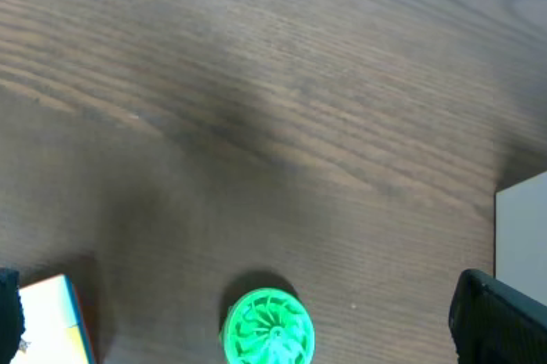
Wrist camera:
Question: Gripper needs to face the multicoloured cube at 56,327. What's the shift across and up/down?
Answer: left by 3.2 inches; down by 3.9 inches

Question: I need the approach-axis distance from the fingertips to the multicoloured cube at 56,327.
Answer: 3.0 inches

